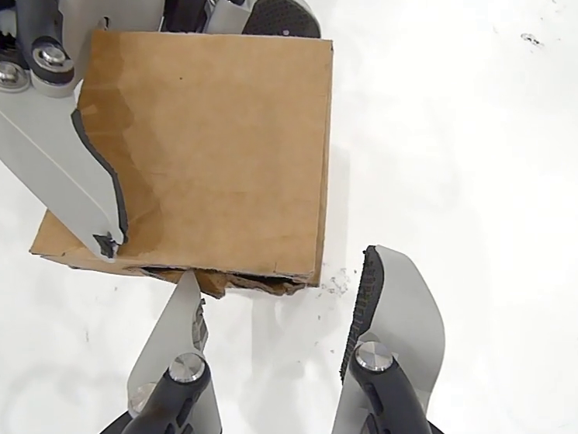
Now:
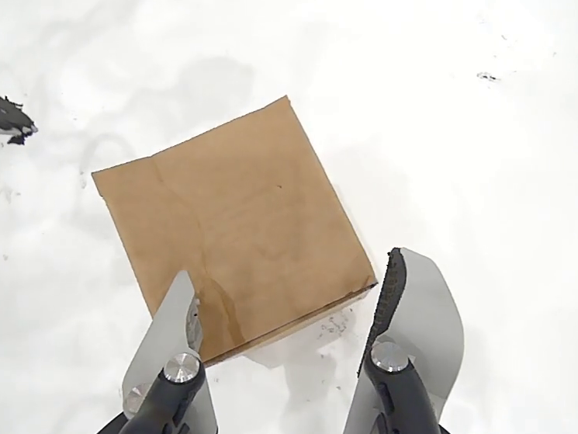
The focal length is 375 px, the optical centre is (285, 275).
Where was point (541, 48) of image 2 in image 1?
out of view
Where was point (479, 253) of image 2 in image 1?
[491, 228]
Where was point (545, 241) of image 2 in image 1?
[557, 225]
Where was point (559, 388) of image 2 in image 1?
[547, 371]
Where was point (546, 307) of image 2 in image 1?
[548, 291]
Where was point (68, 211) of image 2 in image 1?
hidden
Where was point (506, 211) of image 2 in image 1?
[524, 188]
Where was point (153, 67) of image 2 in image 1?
out of view
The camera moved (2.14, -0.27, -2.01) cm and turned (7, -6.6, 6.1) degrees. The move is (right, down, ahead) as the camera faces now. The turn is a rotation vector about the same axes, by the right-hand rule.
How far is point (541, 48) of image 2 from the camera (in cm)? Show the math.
Match in image 1: out of view, so can't triangulate
Depth by eye ≈ 20.2 cm
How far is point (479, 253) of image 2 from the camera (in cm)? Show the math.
Match in image 1: (491, 228)
Lens distortion: too large to triangulate
Depth by eye ≈ 19.7 cm
